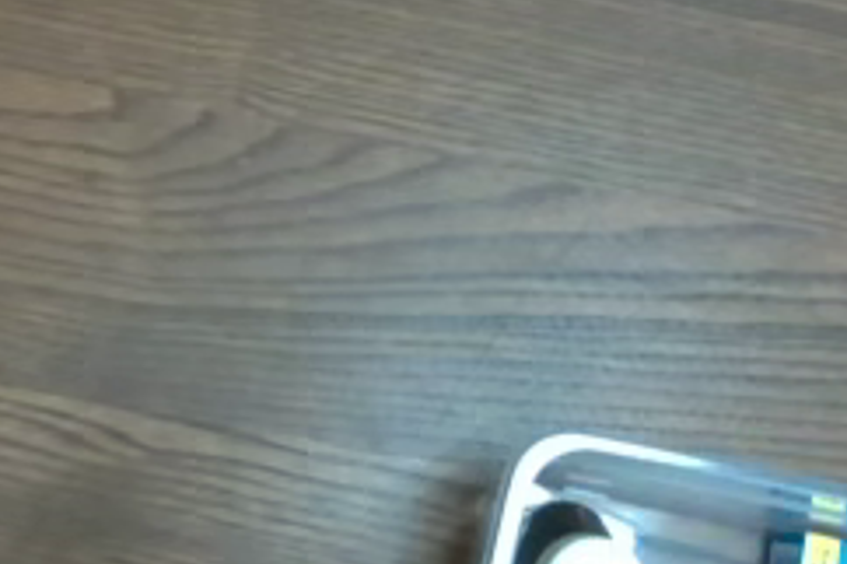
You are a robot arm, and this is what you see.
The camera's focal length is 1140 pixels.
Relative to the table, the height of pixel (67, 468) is 0 millimetres.
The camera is 432 millimetres above the table.
